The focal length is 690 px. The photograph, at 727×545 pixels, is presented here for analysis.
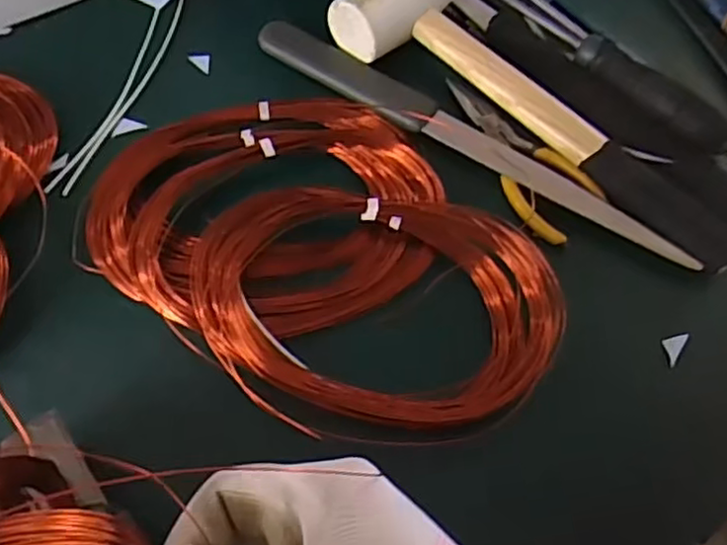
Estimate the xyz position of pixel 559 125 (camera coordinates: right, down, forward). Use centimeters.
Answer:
(10.6, -8.0, 37.2)

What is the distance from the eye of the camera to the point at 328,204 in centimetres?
34.6

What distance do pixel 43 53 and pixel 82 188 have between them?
10.7 centimetres

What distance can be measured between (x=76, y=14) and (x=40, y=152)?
0.382ft

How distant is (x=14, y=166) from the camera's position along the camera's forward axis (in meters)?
0.37

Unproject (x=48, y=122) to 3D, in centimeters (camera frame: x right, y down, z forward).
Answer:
(-18.0, -8.6, 39.3)

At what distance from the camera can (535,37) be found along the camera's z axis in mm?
422

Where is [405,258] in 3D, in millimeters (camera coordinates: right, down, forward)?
(22, -7, 356)

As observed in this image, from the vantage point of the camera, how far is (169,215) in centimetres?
35.9

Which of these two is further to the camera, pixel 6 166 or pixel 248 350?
pixel 6 166

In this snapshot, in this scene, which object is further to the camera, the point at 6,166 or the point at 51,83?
the point at 51,83

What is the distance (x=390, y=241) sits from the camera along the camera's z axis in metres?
0.36

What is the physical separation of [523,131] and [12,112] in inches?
11.32

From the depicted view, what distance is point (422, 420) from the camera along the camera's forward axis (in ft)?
1.04

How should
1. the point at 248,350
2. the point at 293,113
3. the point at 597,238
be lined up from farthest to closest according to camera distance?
the point at 293,113 → the point at 597,238 → the point at 248,350

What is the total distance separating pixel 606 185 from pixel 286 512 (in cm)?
24.6

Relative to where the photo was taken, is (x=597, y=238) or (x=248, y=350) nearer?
(x=248, y=350)

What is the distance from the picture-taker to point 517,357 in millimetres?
324

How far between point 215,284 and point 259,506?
13.7cm

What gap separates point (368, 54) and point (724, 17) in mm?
219

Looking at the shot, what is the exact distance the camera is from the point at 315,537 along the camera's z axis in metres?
0.22

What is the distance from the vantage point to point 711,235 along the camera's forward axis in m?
0.35

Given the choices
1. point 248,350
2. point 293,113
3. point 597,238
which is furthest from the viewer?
point 293,113
